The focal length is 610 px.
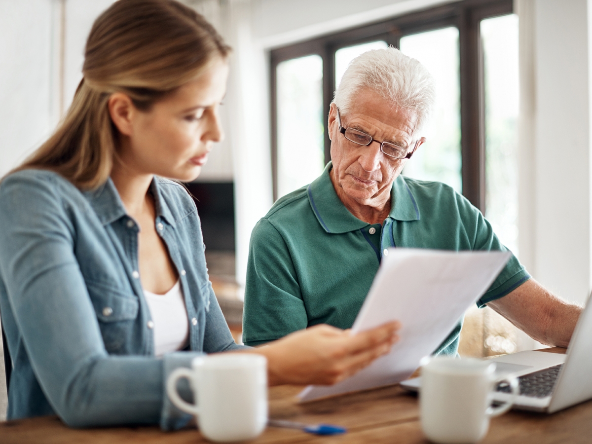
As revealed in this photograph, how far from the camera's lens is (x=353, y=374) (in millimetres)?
870

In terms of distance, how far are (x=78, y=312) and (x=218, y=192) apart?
392 cm

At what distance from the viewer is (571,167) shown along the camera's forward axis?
3.06 metres

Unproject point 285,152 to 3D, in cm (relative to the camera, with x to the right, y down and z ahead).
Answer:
(-8, -58, 504)

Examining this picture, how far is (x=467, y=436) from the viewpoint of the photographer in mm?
718

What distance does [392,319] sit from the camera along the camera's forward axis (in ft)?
2.60

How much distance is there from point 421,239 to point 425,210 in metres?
0.09

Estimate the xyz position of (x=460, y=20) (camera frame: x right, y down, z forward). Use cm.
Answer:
(99, -122, 368)

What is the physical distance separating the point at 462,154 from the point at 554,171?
0.71m

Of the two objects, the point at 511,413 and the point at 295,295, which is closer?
the point at 511,413

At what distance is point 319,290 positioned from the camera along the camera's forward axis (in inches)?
56.7

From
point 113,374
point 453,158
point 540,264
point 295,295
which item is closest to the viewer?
point 113,374

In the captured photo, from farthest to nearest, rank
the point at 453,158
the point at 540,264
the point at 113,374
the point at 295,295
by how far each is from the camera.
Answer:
1. the point at 453,158
2. the point at 540,264
3. the point at 295,295
4. the point at 113,374

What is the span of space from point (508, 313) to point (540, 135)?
1924 millimetres

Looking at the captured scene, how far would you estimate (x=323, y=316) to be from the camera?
4.77 ft

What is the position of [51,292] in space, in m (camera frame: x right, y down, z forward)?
(-0.32, 0.09, 0.79)

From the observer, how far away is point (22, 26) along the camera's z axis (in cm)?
411

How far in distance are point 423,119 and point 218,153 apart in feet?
11.4

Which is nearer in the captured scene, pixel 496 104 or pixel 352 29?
pixel 496 104

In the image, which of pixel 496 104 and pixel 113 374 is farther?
pixel 496 104

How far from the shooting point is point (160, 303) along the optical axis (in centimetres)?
107

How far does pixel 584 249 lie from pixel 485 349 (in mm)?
770

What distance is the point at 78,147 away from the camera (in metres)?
1.01
